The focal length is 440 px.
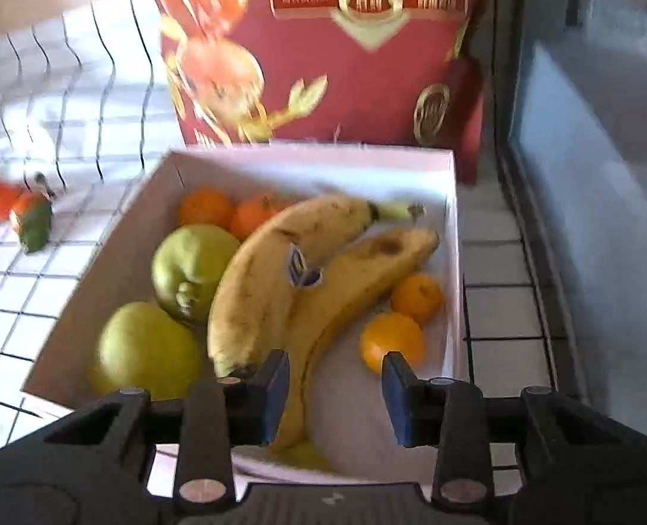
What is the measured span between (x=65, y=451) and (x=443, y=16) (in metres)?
0.26

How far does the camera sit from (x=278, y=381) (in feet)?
0.38

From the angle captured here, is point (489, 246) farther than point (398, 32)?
Yes

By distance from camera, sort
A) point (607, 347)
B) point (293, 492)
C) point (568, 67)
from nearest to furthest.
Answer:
point (293, 492) < point (607, 347) < point (568, 67)

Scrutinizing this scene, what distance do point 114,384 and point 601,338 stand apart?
22.4 cm

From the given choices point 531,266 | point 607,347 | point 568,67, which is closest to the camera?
point 607,347

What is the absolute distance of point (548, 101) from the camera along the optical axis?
23.1 cm

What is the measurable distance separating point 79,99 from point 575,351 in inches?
18.32

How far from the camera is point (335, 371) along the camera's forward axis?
9.27 inches

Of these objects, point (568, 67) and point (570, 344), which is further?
point (568, 67)

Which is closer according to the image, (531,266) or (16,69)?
(531,266)

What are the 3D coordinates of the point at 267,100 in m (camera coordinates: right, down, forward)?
(-0.038, -0.109, 0.283)

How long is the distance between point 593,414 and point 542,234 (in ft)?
0.64

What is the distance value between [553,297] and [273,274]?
14.9 centimetres

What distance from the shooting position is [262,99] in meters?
0.28

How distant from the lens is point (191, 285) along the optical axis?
21.9cm

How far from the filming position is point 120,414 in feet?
0.25

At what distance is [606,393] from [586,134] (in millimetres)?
121

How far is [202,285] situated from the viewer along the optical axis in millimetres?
219

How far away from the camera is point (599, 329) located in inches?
6.41

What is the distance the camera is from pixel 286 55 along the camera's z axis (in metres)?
0.26

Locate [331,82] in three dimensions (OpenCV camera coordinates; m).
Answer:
(0.004, -0.114, 0.264)

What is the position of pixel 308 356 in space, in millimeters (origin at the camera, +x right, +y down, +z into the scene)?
(-8, 47, 221)
